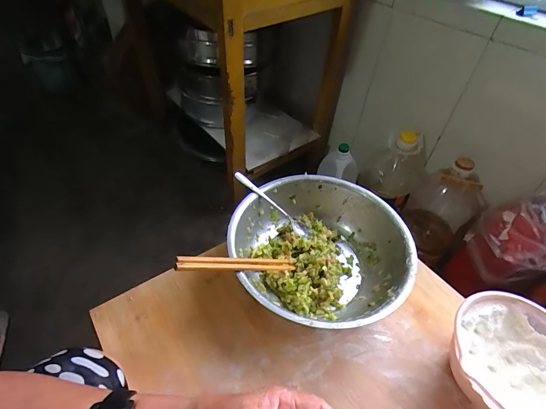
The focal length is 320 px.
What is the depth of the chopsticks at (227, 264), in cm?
44.8
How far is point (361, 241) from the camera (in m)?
0.472
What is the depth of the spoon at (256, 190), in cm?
55.0
